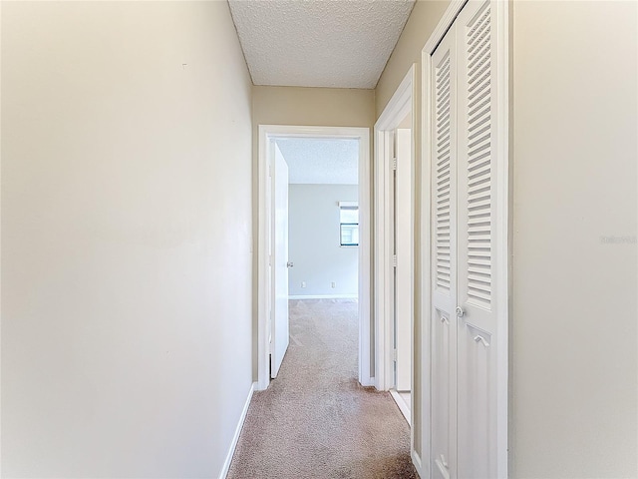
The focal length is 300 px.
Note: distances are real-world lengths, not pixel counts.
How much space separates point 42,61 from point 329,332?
381 centimetres

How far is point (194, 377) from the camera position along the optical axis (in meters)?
1.12

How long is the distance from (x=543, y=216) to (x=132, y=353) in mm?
1055

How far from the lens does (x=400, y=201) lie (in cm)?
238

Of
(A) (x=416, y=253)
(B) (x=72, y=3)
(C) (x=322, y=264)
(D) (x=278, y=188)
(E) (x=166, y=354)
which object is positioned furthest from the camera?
(C) (x=322, y=264)

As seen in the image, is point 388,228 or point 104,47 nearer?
point 104,47

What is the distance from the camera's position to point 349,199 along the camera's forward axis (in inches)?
255

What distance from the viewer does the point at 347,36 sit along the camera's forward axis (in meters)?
1.85

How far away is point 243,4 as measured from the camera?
1586 mm

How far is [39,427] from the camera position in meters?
0.47

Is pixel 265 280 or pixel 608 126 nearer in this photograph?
pixel 608 126

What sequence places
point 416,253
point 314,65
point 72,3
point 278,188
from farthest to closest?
point 278,188, point 314,65, point 416,253, point 72,3

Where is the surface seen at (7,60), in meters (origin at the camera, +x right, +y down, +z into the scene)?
(-0.43, -0.25, 0.42)

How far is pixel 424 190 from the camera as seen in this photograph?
1.45 metres

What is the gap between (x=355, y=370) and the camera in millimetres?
2758

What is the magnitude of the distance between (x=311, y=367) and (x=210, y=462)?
1574 millimetres

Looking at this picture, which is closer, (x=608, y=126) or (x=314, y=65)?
(x=608, y=126)

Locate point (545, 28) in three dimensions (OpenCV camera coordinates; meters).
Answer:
(0.56, -0.52, 0.74)

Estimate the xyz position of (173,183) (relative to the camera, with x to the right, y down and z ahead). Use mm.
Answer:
(-451, -175, 944)

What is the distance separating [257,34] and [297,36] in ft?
0.78

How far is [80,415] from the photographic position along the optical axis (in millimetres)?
552

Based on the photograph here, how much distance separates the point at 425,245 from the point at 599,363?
85 centimetres

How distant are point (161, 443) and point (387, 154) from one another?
2.17 meters
